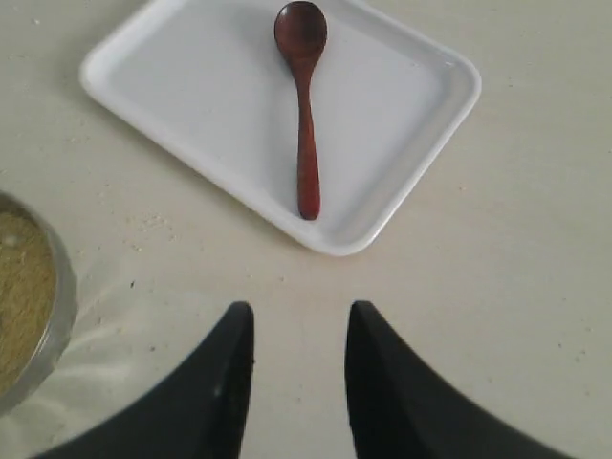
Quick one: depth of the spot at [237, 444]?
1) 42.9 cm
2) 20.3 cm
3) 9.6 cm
3
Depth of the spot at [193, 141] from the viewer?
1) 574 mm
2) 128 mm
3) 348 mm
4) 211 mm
3
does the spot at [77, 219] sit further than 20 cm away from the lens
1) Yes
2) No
1
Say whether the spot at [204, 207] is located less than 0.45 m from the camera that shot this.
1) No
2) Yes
2
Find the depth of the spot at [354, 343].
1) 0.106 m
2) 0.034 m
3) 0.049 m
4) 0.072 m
1
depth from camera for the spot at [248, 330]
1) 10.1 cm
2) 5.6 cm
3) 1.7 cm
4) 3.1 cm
1
